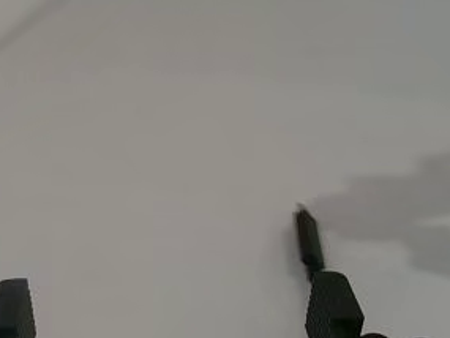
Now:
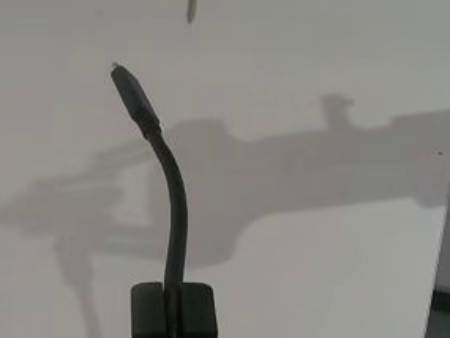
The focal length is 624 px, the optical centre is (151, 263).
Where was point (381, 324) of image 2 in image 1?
out of view
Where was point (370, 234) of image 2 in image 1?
out of view
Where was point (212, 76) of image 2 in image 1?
out of view
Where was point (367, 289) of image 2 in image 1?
out of view
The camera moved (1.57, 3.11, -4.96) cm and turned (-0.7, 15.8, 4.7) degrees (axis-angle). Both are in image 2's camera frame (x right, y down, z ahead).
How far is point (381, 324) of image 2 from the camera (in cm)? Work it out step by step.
Match in image 1: out of view, so can't triangulate
Depth ≈ 24.6 cm
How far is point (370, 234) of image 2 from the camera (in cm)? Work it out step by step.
Match in image 1: out of view, so can't triangulate
Depth ≈ 27.4 cm
